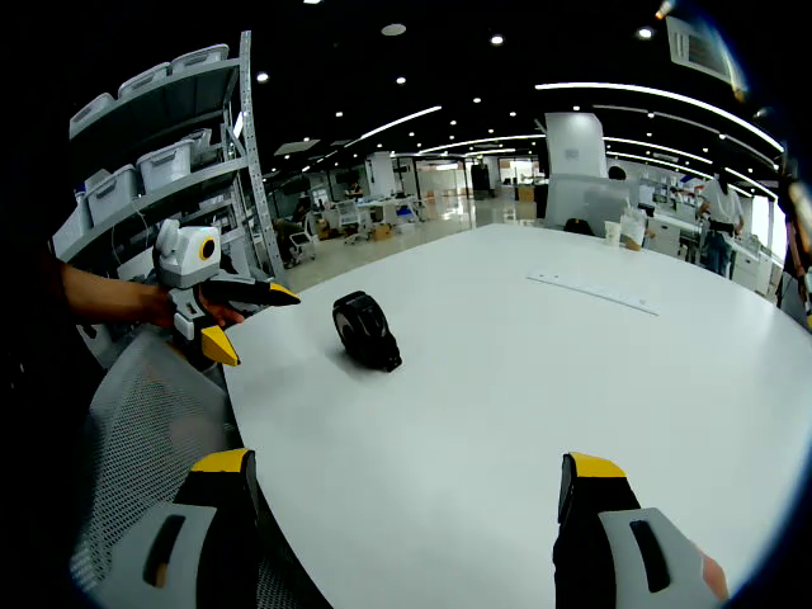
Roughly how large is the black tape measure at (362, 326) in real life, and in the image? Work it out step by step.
True size: about 10.2 cm
Opposite edges: (348, 294), (381, 369)
Size in the image = sqrt((381 - 348)^2 + (369 - 294)^2) = 82 px
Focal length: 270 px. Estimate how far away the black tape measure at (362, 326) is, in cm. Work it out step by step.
Depth = focal length * true size / size in the image = 270 * 10.2 / 82 = 33.6 cm
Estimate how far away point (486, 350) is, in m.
0.331
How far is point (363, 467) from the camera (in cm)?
21.0
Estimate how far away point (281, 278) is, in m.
1.043
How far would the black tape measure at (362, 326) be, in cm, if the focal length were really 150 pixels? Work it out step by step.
Depth = focal length * true size / size in the image = 150 * 10.2 / 82 = 18.7 cm
